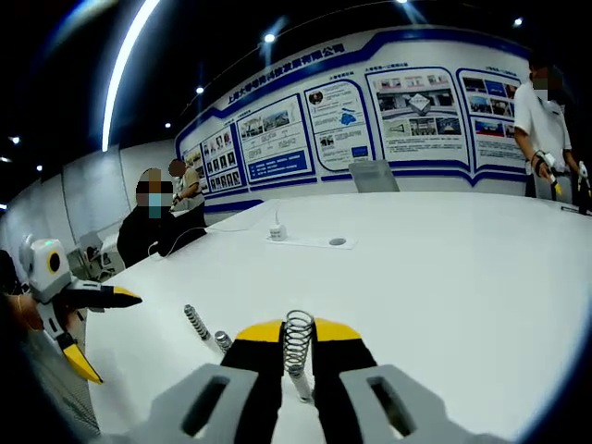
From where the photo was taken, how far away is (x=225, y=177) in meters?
3.284

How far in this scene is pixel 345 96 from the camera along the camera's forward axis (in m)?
1.744

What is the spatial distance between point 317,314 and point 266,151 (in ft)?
8.834

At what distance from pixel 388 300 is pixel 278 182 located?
103.58 inches

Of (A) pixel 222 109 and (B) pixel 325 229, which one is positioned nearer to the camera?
(B) pixel 325 229

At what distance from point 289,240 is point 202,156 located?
383.0cm

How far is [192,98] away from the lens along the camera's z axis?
2831 mm

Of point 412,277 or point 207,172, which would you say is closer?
point 412,277

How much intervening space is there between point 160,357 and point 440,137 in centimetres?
230.3

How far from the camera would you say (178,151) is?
153.61 inches

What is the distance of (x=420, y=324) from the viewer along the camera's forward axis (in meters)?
0.182

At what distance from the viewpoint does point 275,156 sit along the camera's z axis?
2.563 m

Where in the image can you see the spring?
(297,341)

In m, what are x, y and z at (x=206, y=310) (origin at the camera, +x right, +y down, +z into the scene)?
(-0.159, 0.140, 0.285)

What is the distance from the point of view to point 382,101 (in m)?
1.566

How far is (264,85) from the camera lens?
85.39 inches

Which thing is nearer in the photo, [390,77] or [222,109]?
[390,77]

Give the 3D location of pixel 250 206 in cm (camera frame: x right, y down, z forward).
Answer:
(-84.4, -37.7, 325.3)
